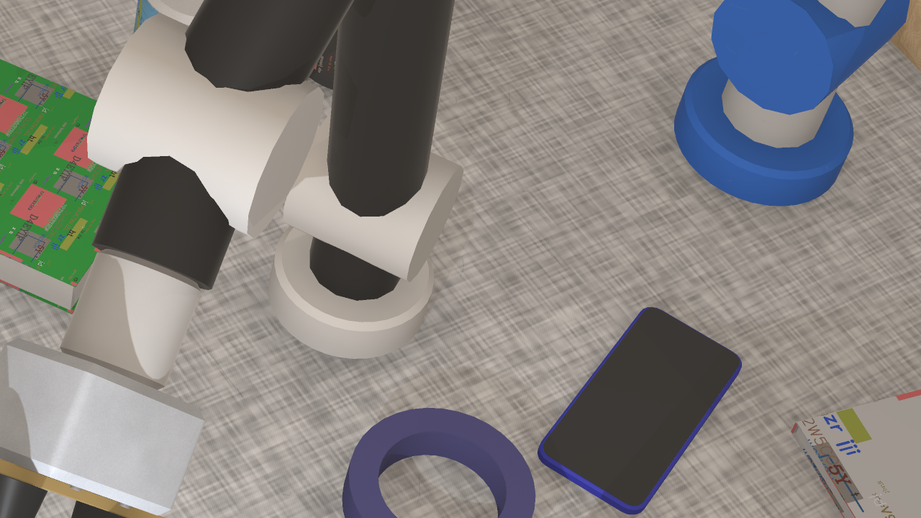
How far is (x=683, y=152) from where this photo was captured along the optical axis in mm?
1630

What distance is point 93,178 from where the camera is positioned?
148.0cm

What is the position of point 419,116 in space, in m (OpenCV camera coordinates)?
(-0.022, -0.077, 1.291)

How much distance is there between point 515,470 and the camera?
1401 millimetres

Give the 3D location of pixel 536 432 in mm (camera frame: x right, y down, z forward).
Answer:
(46, 106, 1454)

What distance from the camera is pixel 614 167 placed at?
161.6cm

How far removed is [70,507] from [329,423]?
0.548 feet

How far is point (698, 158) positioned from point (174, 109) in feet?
2.060

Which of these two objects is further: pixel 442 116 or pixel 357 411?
pixel 442 116

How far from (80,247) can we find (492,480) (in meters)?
0.286

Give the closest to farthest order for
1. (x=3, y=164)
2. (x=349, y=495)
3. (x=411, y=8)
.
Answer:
(x=411, y=8), (x=349, y=495), (x=3, y=164)

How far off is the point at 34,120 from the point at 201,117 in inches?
18.48

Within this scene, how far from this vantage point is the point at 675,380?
4.896 ft

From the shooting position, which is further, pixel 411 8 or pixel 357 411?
pixel 357 411

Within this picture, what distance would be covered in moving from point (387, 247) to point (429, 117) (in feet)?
0.364

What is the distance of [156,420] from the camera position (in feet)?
3.502

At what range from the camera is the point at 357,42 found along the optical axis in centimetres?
122.8

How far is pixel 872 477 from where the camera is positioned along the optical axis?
4.823 ft

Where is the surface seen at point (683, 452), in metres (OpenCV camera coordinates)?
(0.136, 0.118, 1.460)

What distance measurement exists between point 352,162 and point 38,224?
22.7 centimetres

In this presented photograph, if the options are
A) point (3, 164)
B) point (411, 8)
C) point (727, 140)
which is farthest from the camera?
point (727, 140)

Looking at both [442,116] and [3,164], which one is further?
[442,116]

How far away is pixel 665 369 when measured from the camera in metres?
1.497
